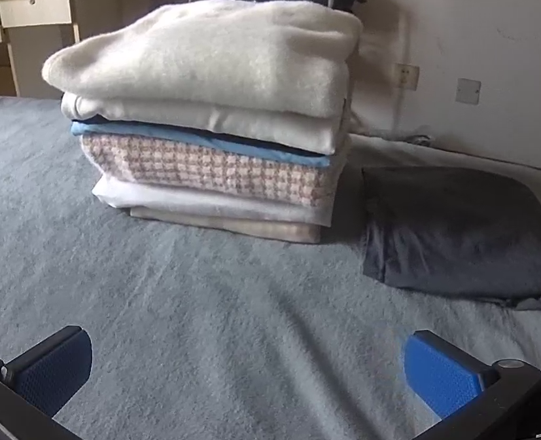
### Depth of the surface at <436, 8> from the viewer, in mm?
1625

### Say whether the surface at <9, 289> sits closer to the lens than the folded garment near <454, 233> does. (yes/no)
Yes

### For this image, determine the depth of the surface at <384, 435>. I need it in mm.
410

